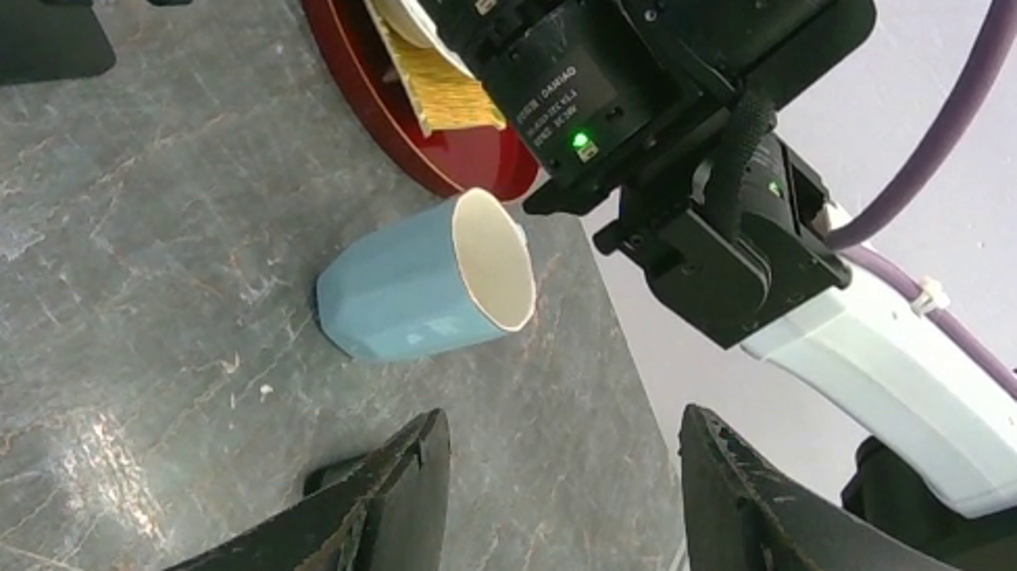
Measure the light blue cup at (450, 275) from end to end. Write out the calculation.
Real span ~ 12.7 cm
Edges: (319, 319), (526, 250)
Span in the image = sqrt((526 - 319)**2 + (319 - 250)**2) = 218 px
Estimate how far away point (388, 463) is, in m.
0.112
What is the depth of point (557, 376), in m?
0.730
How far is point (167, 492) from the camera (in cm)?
36.4
